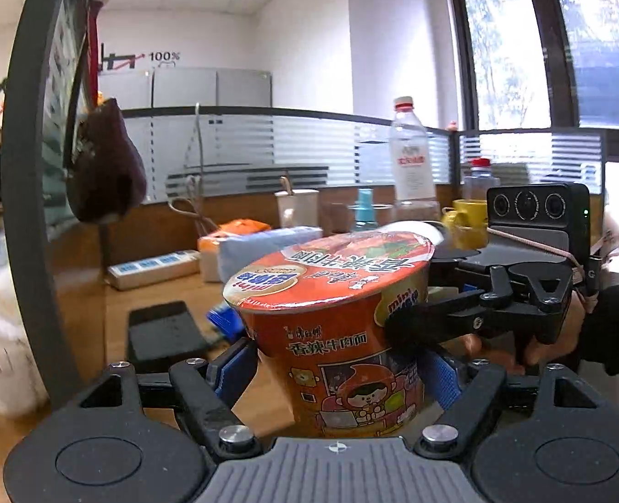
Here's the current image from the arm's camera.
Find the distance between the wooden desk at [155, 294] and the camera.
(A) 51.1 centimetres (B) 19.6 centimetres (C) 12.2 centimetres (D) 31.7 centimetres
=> A
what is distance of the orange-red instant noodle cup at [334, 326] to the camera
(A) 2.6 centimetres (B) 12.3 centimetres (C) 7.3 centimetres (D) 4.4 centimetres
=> B
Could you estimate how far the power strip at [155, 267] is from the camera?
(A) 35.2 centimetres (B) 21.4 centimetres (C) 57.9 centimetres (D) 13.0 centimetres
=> C
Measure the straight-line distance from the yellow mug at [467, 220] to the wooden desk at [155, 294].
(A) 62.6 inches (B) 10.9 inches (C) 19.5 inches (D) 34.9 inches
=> C
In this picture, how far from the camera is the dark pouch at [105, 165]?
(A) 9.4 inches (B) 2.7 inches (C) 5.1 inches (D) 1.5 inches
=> A
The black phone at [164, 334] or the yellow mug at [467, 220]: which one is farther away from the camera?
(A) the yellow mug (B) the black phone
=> A
